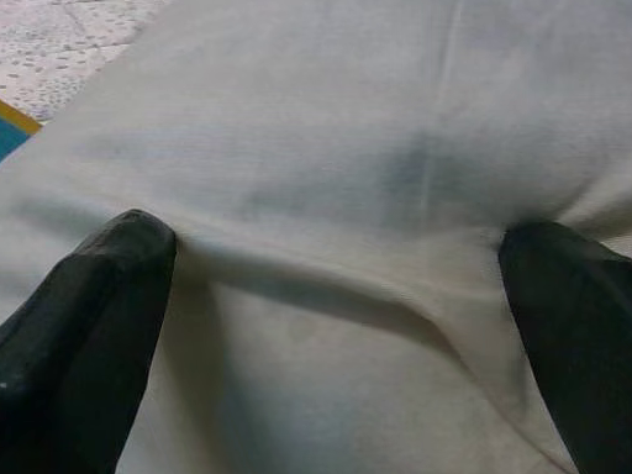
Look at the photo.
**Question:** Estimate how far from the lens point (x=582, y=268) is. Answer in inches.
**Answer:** 3.0

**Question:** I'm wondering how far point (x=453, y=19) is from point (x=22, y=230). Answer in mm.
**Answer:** 113

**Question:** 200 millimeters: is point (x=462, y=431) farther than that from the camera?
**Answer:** No

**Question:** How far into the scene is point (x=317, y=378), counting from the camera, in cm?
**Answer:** 9.1

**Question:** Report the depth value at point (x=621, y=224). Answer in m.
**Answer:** 0.096

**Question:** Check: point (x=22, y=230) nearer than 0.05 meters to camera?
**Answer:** No

